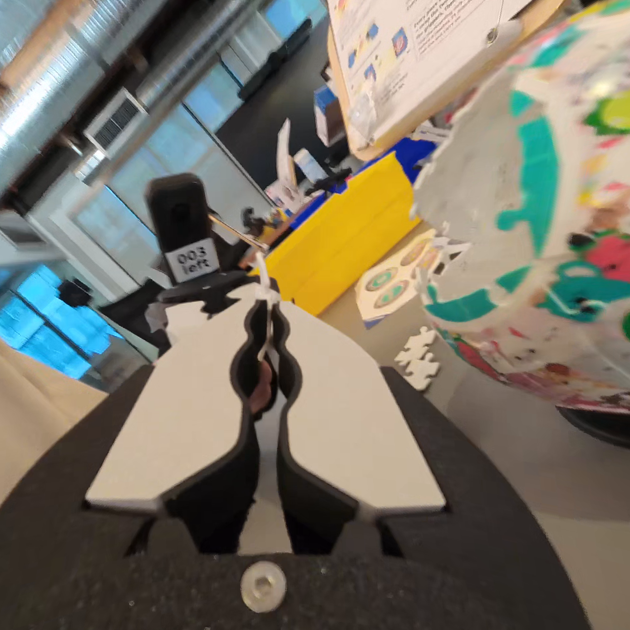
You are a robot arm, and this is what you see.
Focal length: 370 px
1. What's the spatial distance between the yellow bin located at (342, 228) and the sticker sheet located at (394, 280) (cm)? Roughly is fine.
13 centimetres
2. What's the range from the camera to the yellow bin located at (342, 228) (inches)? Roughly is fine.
It's about 21 inches away.
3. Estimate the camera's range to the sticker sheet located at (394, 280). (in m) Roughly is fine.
Maybe 0.45 metres.
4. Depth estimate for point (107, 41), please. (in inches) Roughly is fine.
Its depth is about 111 inches.
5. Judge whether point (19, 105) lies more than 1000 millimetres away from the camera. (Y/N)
Y
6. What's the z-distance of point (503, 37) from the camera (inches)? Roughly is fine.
16 inches.
